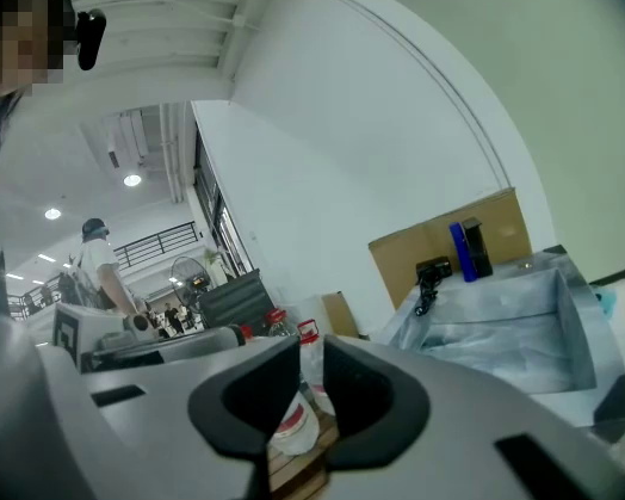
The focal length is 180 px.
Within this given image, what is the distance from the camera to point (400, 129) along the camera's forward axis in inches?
21.18

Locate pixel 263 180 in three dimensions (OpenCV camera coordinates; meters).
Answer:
(-0.388, -0.543, 1.333)

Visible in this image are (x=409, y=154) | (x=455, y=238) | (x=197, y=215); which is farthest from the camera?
(x=197, y=215)

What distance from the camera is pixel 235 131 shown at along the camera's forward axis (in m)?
1.397

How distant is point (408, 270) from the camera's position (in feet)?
2.293

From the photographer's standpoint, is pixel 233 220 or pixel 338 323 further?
pixel 233 220

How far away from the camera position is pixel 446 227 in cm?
52.8

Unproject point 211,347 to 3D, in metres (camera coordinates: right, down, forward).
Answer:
(-0.074, 0.073, 0.114)

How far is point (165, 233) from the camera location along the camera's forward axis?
512.2cm

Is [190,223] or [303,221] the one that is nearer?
[303,221]

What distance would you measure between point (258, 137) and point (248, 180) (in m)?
0.430

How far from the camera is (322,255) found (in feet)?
3.695

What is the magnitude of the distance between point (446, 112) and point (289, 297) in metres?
1.741

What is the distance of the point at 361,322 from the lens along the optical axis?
1066mm

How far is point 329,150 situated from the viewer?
797 millimetres

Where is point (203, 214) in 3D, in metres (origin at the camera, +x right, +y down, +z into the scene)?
(-3.591, -1.175, 5.338)

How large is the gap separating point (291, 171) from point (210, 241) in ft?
17.264

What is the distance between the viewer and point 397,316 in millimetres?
485

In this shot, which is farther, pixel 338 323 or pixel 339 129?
pixel 338 323

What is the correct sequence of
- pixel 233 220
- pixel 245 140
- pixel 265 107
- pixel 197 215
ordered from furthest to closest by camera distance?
1. pixel 197 215
2. pixel 233 220
3. pixel 245 140
4. pixel 265 107

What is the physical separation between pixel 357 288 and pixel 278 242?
78.5 centimetres

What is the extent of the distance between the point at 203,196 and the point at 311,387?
5.699m

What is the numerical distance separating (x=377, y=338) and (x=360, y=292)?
0.558 meters
